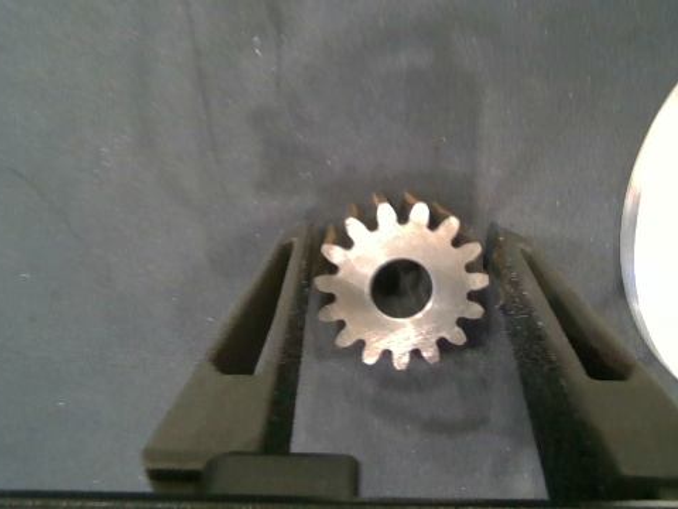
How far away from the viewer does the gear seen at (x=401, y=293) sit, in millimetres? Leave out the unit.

125

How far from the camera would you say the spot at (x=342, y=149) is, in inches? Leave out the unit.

5

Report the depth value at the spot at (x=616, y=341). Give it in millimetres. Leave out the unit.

82

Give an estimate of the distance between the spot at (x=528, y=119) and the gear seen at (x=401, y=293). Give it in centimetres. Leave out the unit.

6

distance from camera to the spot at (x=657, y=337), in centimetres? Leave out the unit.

13

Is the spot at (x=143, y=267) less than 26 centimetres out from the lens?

Yep

